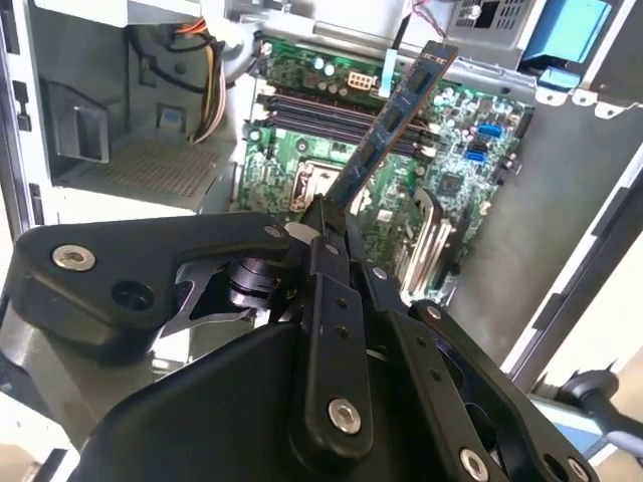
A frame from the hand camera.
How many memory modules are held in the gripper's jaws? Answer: Just one.
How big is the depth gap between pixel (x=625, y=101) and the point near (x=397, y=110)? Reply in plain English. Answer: With the point near (x=397, y=110) set to zero depth, pixel (x=625, y=101) sits at 5.9 cm.
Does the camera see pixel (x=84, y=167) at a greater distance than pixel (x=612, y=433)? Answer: no
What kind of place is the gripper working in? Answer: It is working over the inside of an open metal computer case.
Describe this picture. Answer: A black robotic gripper holds a long, thin memory module over a green circuit board inside an open computer case.
